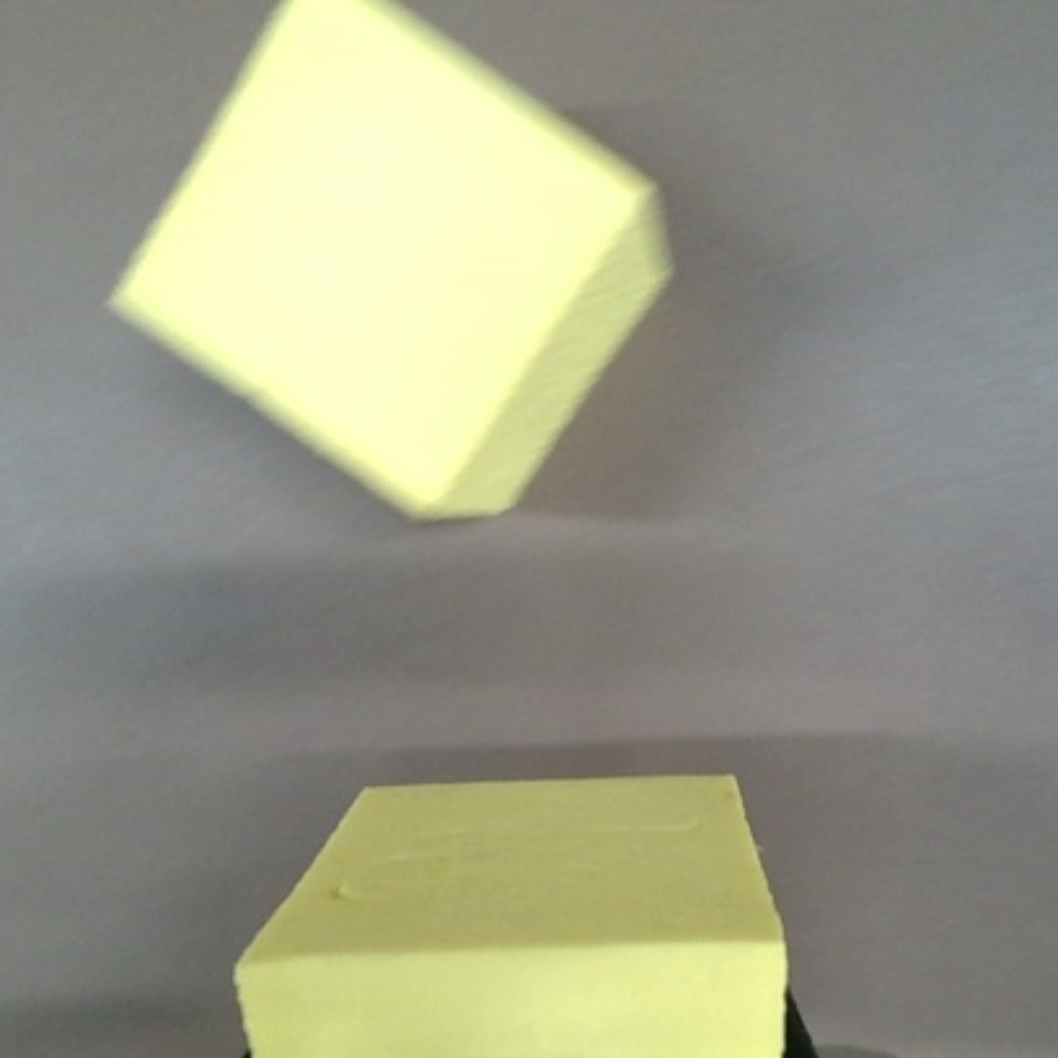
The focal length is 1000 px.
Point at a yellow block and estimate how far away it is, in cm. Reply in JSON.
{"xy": [389, 252], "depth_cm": 15.1}
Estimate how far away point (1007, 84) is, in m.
0.20
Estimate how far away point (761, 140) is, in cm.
20.1
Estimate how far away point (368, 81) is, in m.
0.15
